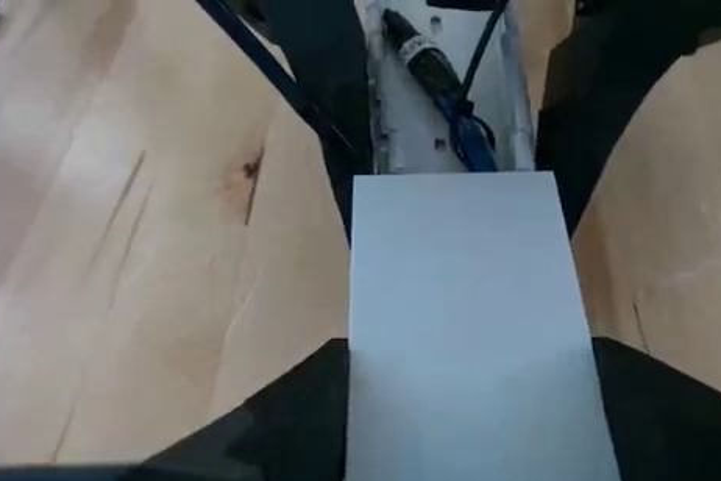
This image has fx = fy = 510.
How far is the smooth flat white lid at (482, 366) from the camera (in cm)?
9.4
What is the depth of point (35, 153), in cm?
19.1
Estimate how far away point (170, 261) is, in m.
0.163
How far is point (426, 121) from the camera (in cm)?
13.4
